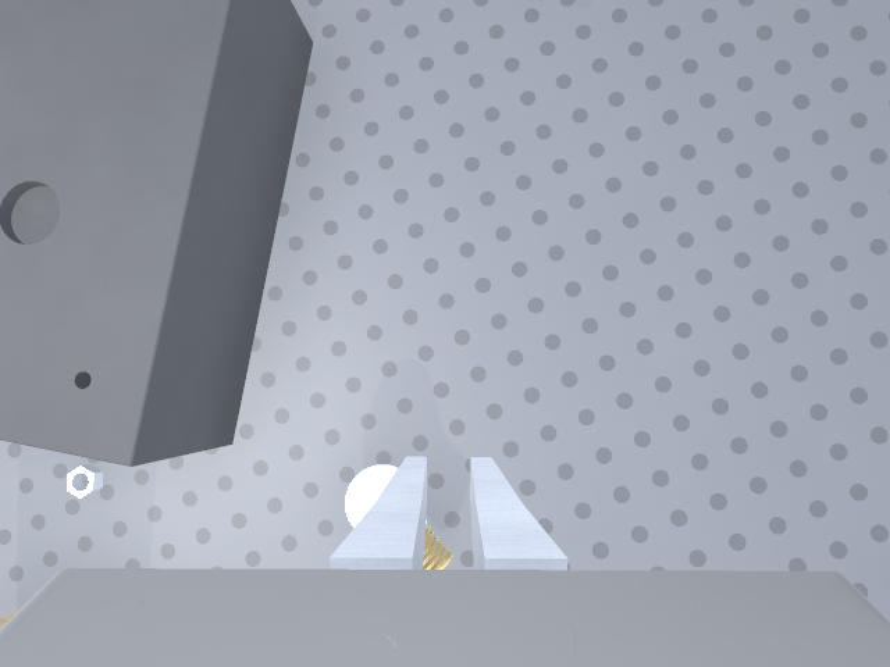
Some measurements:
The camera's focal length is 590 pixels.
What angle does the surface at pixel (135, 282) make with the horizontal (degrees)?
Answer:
0
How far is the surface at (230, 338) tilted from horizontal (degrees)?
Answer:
90
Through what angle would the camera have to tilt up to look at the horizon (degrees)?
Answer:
83
